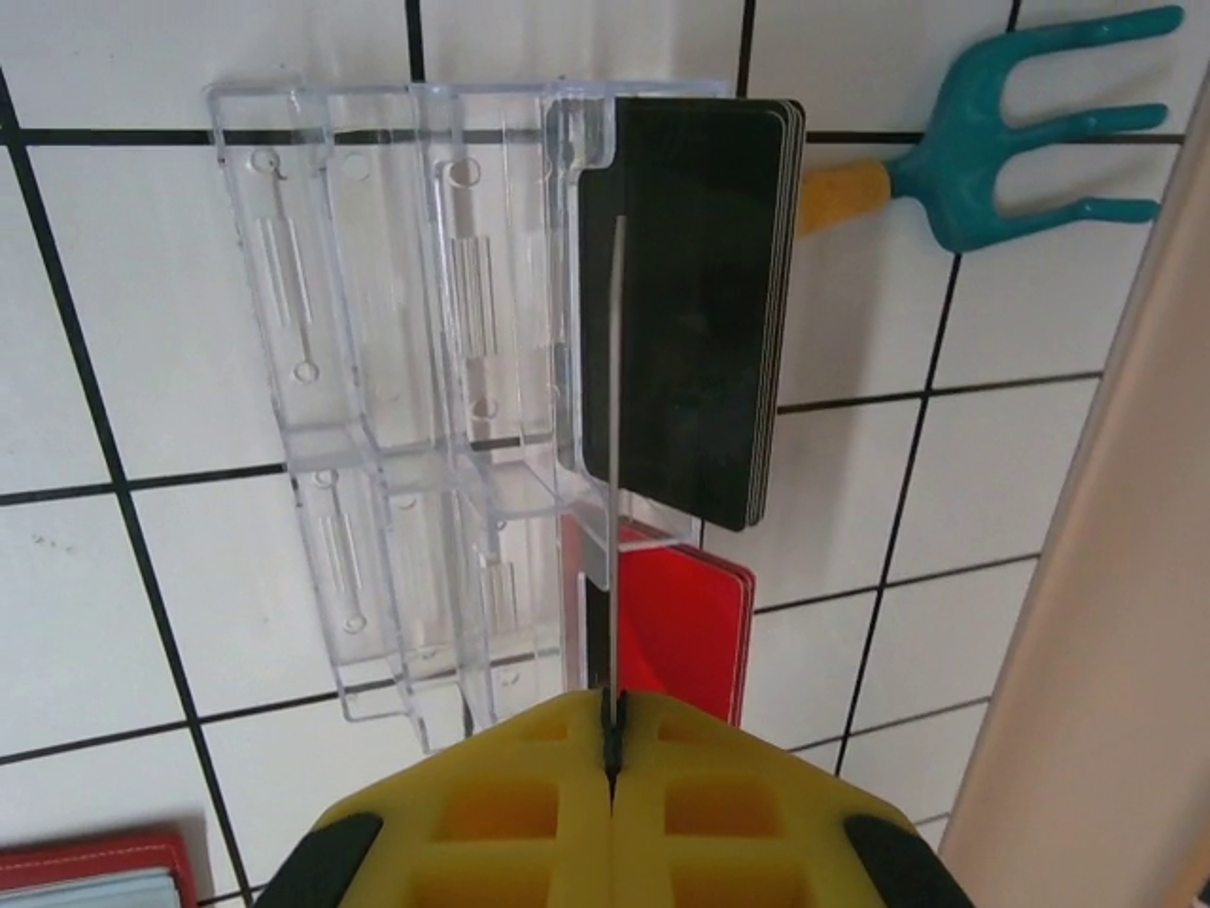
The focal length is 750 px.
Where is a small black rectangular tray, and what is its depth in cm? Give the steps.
Pixel: (691, 303)
Endpoints: (656, 502), (698, 99)
Span in the image = sqrt((698 - 656)^2 + (502 - 99)^2) = 405 px
Real span: about 8.4 cm
Depth = focal length * real span / span in the image = 750 * 8.4 / 405 = 15.6 cm
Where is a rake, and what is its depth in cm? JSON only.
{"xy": [984, 133], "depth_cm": 25.9}
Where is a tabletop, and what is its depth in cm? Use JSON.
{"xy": [152, 606], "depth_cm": 25.0}
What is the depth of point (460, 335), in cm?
24.1
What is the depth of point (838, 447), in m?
0.31
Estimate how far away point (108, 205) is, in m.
0.20
